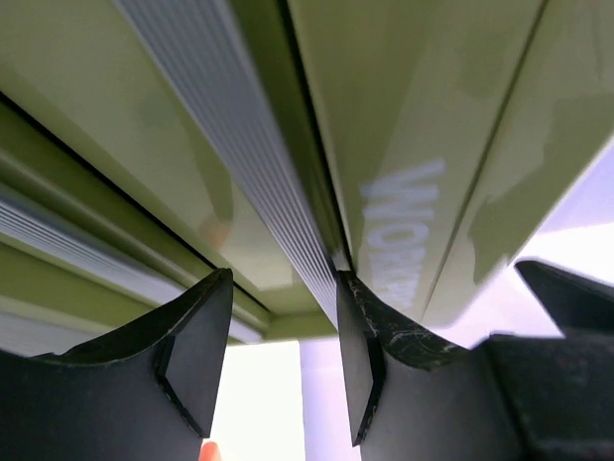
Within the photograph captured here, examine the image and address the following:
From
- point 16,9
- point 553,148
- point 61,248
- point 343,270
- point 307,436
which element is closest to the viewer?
point 16,9

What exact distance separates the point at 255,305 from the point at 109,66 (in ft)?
0.577

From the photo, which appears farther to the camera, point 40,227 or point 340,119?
point 40,227

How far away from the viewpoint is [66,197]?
0.092 m

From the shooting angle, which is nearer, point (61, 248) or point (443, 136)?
point (443, 136)

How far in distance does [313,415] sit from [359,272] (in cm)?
69.3

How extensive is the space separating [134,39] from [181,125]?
0.023m

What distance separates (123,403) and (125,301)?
158 millimetres

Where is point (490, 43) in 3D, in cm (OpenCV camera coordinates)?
(2.7, -2.8, 5.8)

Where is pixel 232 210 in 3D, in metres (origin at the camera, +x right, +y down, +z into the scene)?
(-0.024, -0.006, 0.123)

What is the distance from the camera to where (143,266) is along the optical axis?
12.9cm

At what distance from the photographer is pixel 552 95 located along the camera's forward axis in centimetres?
6.8

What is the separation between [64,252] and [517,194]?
4.79 inches

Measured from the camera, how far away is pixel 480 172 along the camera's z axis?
0.088 m

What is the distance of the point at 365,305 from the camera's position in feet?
0.336

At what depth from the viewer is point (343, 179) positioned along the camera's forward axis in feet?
0.291

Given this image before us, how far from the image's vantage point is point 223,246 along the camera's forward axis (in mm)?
149

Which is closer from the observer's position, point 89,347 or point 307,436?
point 89,347

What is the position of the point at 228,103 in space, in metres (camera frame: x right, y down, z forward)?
(-0.013, -0.021, 0.064)

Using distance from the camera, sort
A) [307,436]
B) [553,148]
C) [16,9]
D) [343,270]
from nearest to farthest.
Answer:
[16,9] < [553,148] < [343,270] < [307,436]

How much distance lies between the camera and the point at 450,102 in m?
0.069

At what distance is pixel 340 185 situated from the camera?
9.1 cm

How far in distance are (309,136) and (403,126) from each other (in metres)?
0.018
